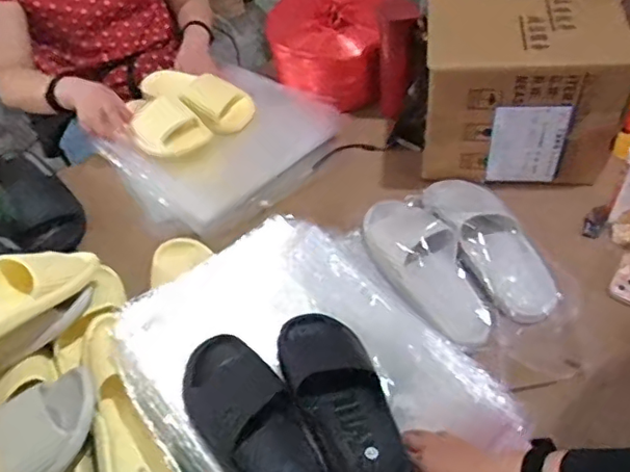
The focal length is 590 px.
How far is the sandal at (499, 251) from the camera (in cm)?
88.7
